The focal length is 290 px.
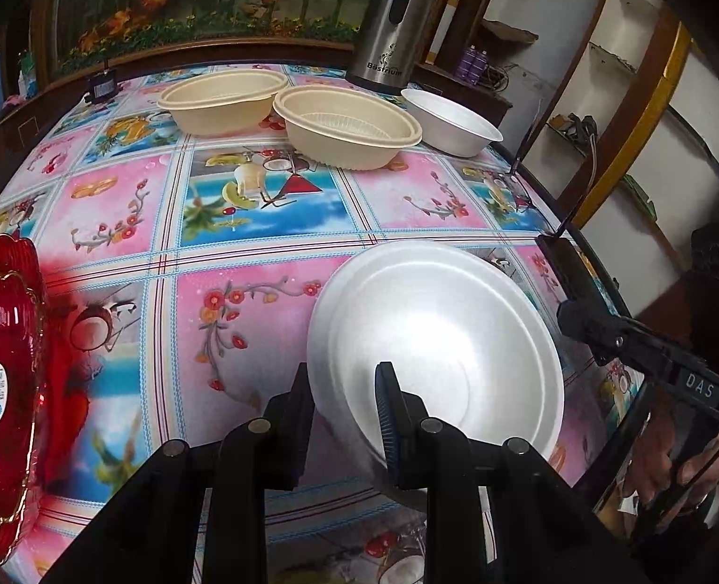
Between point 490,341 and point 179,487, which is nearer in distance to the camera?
point 179,487

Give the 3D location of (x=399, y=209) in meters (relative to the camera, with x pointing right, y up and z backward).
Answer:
(0.034, 0.069, -0.238)

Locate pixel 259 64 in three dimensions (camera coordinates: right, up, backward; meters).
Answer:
(-0.199, 0.476, -0.438)

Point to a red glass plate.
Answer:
[6, 364]

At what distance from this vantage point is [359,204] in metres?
0.227

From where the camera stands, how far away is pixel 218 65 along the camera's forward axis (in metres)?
0.405

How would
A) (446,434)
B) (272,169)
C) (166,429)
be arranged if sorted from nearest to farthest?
(446,434), (166,429), (272,169)

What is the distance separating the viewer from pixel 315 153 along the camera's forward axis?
230 mm

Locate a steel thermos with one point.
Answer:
(387, 35)

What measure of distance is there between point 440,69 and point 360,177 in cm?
146.5

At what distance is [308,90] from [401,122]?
107 mm

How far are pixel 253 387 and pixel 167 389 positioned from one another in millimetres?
45

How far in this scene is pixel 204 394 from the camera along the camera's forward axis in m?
0.118

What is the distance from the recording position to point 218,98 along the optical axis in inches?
7.46

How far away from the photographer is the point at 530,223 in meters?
0.306

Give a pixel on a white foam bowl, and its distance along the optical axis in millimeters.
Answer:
[444,335], 150 millimeters

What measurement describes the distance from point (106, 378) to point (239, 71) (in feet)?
1.201

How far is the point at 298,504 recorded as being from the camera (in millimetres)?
100

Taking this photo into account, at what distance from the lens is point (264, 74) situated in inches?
10.51

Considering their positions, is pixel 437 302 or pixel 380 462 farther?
pixel 437 302
